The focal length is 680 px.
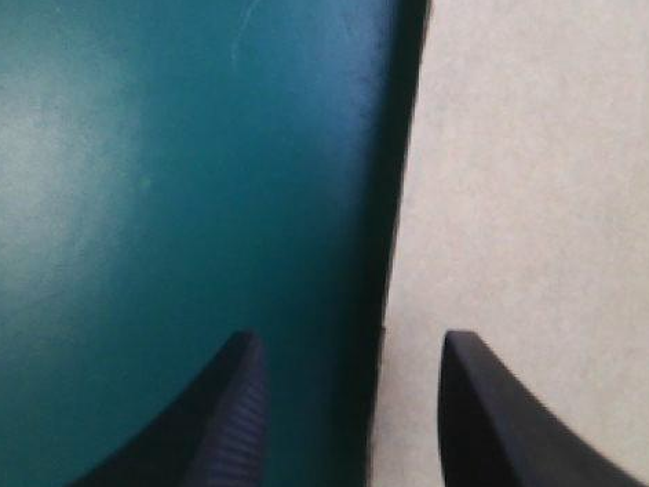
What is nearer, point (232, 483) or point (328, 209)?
point (232, 483)

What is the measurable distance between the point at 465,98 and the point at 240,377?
0.09 m

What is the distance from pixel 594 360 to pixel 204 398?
0.12 metres

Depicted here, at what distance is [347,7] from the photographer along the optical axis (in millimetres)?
173

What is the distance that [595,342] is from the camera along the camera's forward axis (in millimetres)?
173

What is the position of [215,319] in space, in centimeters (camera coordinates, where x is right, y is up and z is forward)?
(-2.8, -2.0, 18.2)

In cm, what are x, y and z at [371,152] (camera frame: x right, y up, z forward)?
(1.2, 2.4, 17.9)

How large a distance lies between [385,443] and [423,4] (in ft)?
0.36

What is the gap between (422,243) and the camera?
0.520 feet

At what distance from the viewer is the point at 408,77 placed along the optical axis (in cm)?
17.6

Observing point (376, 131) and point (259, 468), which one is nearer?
point (259, 468)

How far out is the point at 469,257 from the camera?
0.530ft

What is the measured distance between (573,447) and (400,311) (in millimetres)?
78

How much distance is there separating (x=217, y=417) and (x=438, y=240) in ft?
0.28

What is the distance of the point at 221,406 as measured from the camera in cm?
9.1

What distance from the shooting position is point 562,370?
0.17 metres

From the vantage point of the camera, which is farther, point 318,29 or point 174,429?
point 318,29

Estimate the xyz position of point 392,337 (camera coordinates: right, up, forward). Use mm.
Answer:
(16, -22, 158)

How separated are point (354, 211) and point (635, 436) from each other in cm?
9.4

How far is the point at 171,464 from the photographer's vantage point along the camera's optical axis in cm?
7.9

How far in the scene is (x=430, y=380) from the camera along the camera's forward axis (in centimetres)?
16.0
